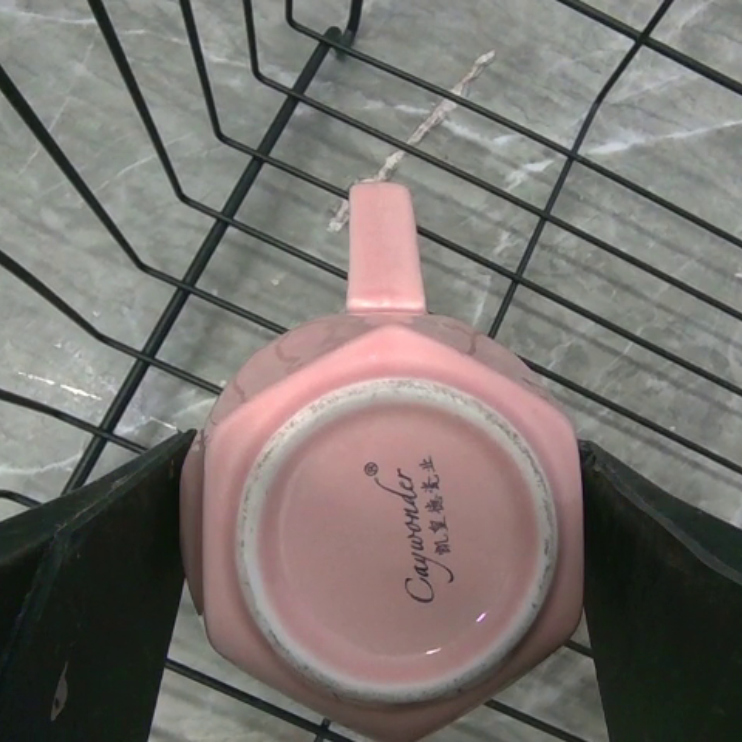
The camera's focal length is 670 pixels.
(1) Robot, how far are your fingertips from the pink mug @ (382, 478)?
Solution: 4.9 cm
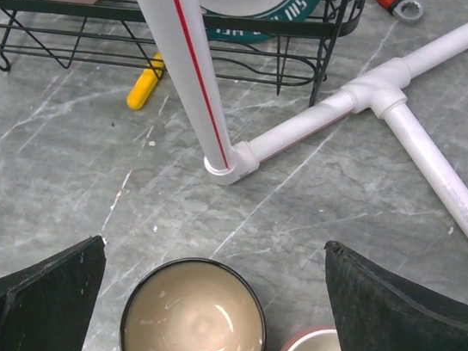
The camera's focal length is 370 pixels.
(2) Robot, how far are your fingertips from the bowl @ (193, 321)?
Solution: 24.0 cm
